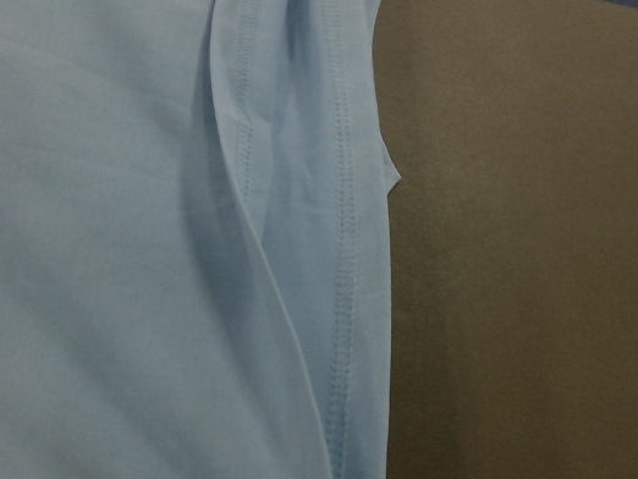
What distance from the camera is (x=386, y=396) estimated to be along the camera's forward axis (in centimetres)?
18.3

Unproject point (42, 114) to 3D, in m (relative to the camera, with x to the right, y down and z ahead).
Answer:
(-0.117, -0.053, 0.240)

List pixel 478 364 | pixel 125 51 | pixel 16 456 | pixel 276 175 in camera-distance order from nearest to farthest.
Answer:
pixel 16 456, pixel 478 364, pixel 276 175, pixel 125 51

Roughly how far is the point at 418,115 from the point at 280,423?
0.508ft

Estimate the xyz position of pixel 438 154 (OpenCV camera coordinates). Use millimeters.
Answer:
(54, -39, 257)

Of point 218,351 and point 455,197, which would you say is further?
point 455,197

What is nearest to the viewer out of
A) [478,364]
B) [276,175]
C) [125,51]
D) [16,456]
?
[16,456]

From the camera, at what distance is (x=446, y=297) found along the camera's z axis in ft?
0.74

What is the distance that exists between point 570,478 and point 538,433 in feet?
0.06

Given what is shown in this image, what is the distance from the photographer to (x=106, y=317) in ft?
0.67

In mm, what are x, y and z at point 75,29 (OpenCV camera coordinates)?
(-113, -97, 262)

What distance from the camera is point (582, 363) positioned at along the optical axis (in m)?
0.22

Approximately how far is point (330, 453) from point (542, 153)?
17.3 centimetres

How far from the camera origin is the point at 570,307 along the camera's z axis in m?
0.23

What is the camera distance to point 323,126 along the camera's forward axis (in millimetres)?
239

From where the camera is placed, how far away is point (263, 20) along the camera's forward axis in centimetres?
27.6

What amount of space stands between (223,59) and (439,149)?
10.8 cm

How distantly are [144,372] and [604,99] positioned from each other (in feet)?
0.82

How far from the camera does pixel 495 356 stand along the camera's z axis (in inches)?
8.60

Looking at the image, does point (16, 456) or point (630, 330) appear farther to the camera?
point (630, 330)

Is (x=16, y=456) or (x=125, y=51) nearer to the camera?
(x=16, y=456)

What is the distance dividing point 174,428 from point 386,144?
0.486 ft

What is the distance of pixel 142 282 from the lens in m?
0.21
